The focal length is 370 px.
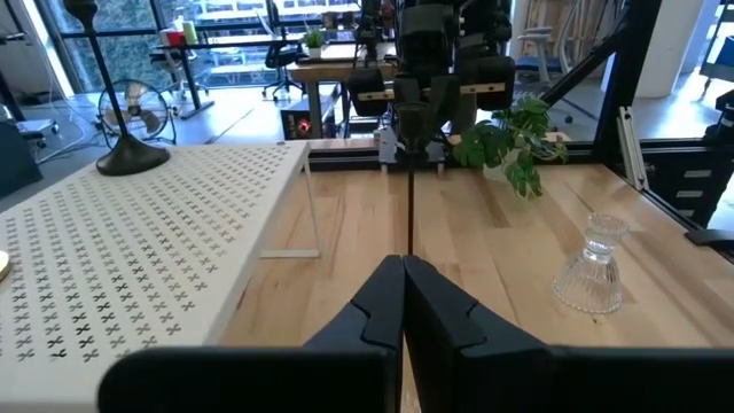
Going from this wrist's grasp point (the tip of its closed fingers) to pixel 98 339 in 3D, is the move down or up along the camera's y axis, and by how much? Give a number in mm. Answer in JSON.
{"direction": "down", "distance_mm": 46}

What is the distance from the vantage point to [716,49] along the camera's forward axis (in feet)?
13.017

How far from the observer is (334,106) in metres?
2.763

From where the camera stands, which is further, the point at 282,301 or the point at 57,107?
the point at 57,107

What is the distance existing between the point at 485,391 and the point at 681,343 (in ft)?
1.416

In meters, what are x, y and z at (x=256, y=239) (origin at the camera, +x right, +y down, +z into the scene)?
(-0.080, 0.021, 0.261)

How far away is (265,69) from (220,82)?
0.620 meters

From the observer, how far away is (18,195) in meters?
2.776

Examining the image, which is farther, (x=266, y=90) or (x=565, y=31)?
(x=266, y=90)

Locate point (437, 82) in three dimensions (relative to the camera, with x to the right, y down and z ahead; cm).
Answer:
(7.5, -14.1, 40.9)

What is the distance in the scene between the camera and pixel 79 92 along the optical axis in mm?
4635

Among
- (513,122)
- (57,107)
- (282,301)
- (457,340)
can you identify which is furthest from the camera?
(57,107)

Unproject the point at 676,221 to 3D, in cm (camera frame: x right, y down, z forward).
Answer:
(44.7, 1.7, 53.5)

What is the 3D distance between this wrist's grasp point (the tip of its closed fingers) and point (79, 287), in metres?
0.219

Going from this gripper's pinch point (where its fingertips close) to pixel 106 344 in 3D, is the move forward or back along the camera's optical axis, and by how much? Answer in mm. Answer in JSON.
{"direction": "forward", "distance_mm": 72}

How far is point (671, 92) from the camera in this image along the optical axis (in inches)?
165.67

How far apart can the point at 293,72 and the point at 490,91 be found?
1628 millimetres

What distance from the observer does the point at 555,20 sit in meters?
4.003

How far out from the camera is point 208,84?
187.14 inches

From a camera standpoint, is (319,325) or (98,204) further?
(319,325)

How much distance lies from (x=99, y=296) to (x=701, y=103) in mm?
5308

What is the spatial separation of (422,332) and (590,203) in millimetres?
621

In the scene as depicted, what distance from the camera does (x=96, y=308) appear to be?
0.675ft

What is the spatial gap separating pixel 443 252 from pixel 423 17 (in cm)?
28.6

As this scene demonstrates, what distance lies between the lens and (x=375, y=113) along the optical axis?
0.469 meters

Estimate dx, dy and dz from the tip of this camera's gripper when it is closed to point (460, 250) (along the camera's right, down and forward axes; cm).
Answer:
(11.3, 3.6, 39.5)

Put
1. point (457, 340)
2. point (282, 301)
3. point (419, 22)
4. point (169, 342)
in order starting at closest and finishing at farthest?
1. point (457, 340)
2. point (169, 342)
3. point (419, 22)
4. point (282, 301)
